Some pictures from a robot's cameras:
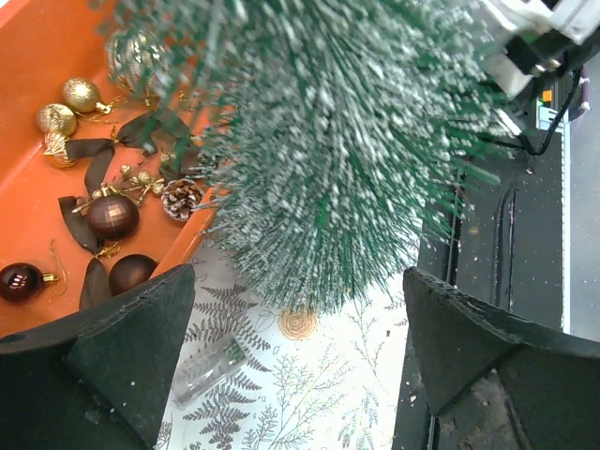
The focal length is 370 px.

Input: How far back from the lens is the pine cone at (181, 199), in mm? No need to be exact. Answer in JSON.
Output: {"value_mm": 365}
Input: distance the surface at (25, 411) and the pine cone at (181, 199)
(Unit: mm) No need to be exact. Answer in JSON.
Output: {"value_mm": 319}
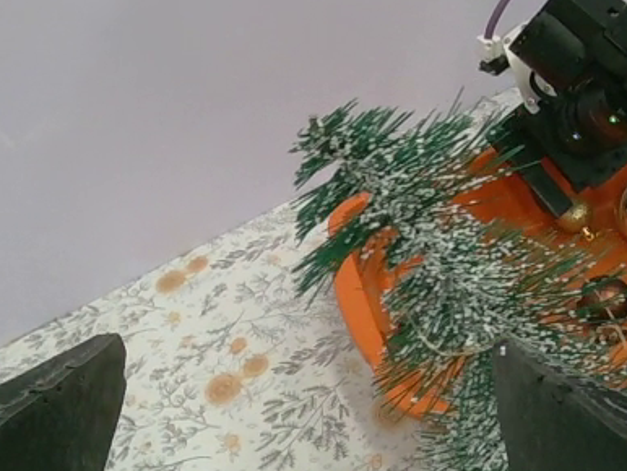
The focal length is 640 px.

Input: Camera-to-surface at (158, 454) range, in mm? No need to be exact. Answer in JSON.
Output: {"value_mm": 612}
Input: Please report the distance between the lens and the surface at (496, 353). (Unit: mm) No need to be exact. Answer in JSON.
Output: {"value_mm": 145}
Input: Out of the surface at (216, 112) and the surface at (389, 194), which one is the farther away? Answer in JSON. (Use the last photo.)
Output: {"value": "surface at (216, 112)"}
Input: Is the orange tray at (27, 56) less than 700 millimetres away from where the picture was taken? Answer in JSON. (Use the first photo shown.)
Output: {"value": true}
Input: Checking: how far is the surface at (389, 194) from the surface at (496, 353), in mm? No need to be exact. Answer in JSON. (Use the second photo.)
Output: {"value_mm": 53}
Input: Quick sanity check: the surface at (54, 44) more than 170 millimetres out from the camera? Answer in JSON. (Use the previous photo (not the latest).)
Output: {"value": true}
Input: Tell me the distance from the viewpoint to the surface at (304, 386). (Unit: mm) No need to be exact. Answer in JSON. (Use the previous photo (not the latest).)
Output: {"value_mm": 355}
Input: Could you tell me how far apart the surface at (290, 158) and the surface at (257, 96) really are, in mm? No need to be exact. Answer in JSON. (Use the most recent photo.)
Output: {"value_mm": 99}
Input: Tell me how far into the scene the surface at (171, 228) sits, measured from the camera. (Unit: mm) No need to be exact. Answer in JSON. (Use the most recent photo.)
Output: {"value_mm": 810}
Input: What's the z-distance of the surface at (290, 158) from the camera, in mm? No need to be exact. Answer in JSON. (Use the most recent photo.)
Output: {"value_mm": 827}
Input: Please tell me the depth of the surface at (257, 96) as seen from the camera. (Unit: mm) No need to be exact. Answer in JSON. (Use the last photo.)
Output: {"value_mm": 762}
